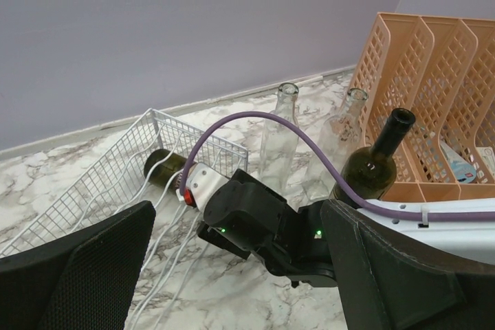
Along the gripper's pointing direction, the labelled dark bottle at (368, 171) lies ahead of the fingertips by 179 millimeters.
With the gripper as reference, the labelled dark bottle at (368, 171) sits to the right.
